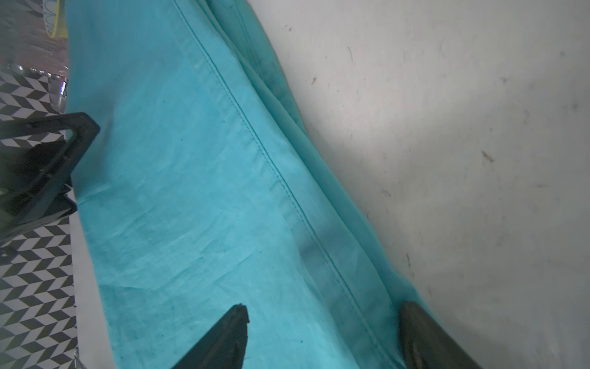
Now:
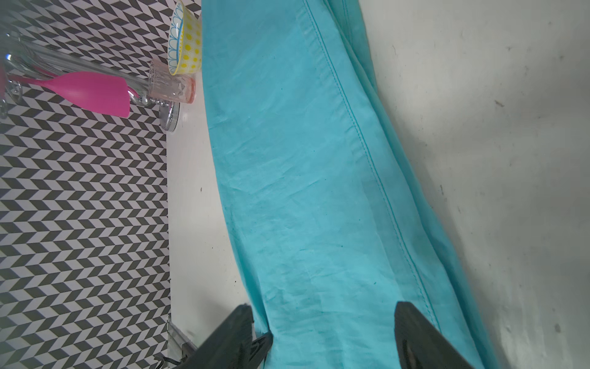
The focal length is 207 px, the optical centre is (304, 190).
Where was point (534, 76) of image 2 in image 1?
[537, 126]
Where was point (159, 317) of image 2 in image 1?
[61, 355]
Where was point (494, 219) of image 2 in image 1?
[472, 312]
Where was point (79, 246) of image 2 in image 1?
out of view
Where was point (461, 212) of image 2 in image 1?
[430, 294]
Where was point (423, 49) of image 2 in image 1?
[389, 60]
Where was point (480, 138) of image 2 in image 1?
[460, 200]
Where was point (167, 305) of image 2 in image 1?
[73, 339]
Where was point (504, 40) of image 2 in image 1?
[498, 66]
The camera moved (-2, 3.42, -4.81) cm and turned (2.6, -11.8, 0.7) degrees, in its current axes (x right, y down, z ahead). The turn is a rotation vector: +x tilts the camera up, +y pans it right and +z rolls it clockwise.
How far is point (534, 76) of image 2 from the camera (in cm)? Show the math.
In image 1: (537, 126)
Lens distortion: small, but non-square pixels can throw off triangulation
Depth ≈ 10.4 cm
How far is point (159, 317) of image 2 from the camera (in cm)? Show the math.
In image 1: (61, 355)
Lens distortion: small, but non-square pixels can throw off triangulation
Depth ≈ 64.1 cm
